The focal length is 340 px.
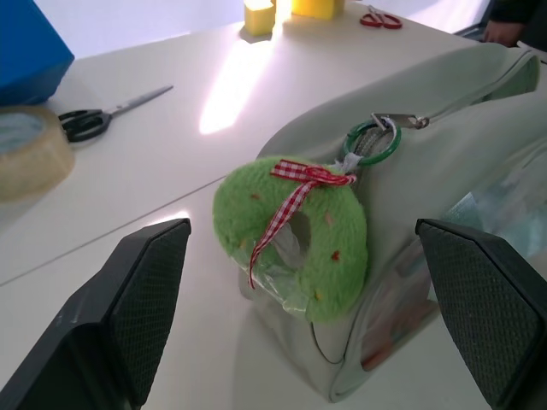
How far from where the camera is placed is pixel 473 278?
7.6cm

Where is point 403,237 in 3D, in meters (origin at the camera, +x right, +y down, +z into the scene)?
(0.046, 0.011, 0.121)

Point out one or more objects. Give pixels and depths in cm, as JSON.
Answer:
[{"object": "green plush keychain", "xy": [295, 233], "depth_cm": 13.7}]

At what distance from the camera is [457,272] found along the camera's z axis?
8.3 centimetres

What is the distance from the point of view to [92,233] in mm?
295

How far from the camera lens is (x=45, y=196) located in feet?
1.068

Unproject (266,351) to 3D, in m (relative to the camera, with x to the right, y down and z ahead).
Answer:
(-0.005, 0.097, 0.226)

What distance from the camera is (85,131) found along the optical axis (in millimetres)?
397

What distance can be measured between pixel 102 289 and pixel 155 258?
1.4 centimetres

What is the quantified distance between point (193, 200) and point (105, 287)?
0.886 ft

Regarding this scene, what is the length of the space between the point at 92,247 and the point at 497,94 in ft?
1.033

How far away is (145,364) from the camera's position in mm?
71

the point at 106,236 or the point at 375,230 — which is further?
the point at 106,236

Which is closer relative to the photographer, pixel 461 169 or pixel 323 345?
pixel 461 169

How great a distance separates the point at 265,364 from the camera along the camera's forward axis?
8.65 inches

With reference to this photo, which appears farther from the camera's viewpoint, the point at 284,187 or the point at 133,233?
the point at 284,187

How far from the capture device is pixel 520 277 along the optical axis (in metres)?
0.066
